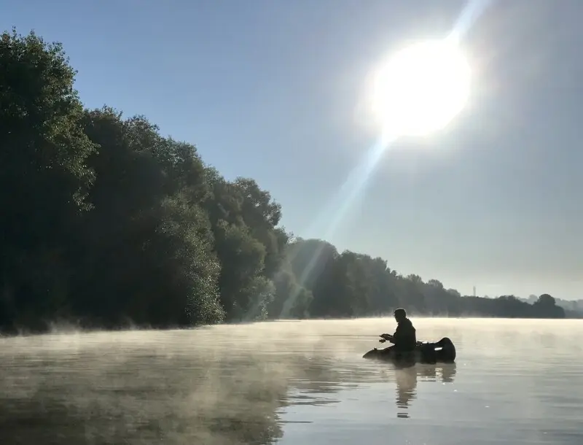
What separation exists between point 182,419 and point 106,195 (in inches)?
1966

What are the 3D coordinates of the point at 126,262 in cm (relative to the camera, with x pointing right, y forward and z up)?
(-1438, 6025, -346)

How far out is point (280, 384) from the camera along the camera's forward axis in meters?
17.5

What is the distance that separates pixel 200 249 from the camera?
6650 cm

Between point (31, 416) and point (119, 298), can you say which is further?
point (119, 298)

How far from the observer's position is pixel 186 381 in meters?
17.8

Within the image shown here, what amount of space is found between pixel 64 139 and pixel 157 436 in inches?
1593

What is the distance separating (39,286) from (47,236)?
3.76 m

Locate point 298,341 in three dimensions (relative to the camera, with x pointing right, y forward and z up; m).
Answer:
(0.44, 43.91, -7.52)

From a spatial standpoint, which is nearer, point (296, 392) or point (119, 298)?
point (296, 392)

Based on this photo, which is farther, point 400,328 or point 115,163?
point 115,163

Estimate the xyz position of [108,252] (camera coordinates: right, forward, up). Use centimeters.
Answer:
(-1581, 5969, -261)

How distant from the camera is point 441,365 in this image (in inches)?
993

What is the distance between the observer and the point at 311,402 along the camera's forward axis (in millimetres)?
14047

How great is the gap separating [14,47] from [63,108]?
16.2 ft

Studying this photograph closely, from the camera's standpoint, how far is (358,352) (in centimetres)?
3183

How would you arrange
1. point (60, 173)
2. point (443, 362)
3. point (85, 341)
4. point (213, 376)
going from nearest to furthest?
point (213, 376) → point (443, 362) → point (85, 341) → point (60, 173)

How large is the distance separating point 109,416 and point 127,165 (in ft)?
168

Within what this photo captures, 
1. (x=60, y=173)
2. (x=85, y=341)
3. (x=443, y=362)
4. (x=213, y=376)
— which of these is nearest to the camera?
(x=213, y=376)

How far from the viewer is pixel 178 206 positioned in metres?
65.2

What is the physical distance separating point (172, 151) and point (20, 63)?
1158 inches

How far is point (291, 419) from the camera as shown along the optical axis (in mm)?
11734

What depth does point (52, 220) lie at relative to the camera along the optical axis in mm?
48625
